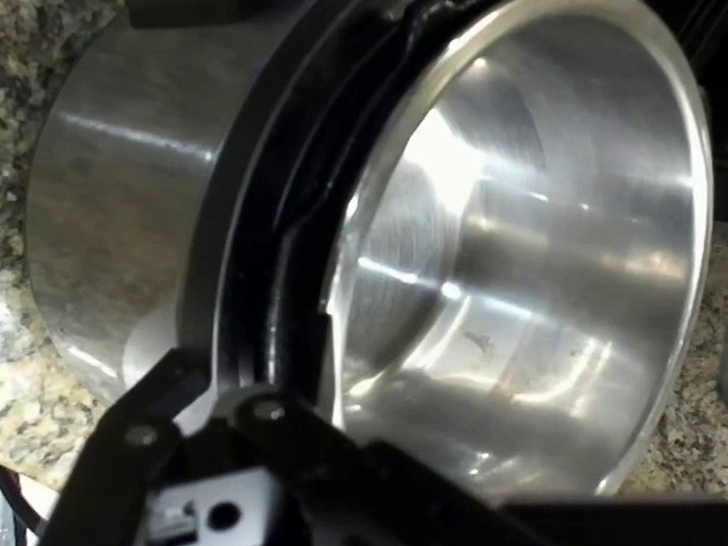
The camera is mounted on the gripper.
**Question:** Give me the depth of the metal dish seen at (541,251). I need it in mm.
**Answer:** 330 millimeters

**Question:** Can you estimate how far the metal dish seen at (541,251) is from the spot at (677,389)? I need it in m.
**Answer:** 0.241 meters

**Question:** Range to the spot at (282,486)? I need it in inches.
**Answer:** 4.0 inches

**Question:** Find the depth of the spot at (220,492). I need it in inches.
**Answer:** 4.4 inches

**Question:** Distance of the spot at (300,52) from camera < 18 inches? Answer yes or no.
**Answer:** yes

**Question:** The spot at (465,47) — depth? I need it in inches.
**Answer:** 7.2 inches

